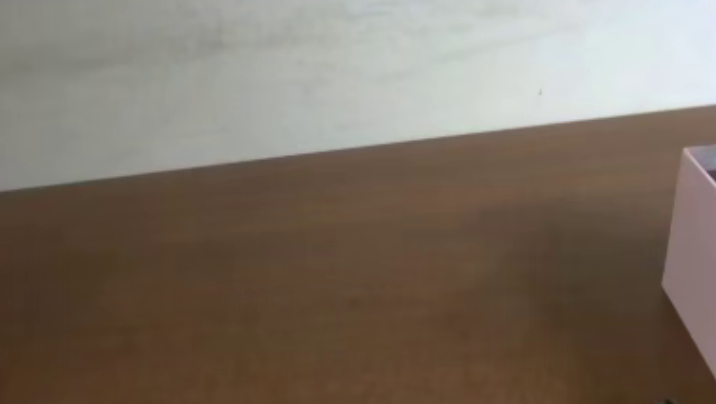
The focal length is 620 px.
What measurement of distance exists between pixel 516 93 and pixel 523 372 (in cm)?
34.3

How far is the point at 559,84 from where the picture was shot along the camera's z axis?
1.964 feet

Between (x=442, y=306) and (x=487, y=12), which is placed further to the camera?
(x=487, y=12)

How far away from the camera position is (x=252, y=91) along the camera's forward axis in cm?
61.0

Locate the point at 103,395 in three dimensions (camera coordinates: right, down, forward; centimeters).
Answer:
(-15.3, 11.6, 36.0)

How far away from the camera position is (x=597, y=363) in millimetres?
330

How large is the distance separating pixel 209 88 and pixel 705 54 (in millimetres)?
472

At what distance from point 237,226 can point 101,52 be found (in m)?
0.23

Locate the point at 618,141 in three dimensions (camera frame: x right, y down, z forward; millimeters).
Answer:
(235, -54, 563)

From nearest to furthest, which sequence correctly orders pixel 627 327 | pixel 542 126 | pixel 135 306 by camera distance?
1. pixel 627 327
2. pixel 135 306
3. pixel 542 126

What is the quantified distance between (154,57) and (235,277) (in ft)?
0.87

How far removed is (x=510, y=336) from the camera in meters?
0.36

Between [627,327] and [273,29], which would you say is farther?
[273,29]

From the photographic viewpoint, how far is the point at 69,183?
2.172 feet

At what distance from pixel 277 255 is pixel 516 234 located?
17.9 centimetres

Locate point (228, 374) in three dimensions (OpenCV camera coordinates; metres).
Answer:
(-0.077, 0.103, 0.361)

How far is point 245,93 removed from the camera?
0.61 m

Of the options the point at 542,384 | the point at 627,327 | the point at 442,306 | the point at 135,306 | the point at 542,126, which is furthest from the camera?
the point at 542,126

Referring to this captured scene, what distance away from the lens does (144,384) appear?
0.36 meters

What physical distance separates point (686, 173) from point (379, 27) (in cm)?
32.6

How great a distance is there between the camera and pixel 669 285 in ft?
1.21

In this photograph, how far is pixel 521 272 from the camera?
0.41 meters

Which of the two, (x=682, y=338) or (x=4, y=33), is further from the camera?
(x=4, y=33)
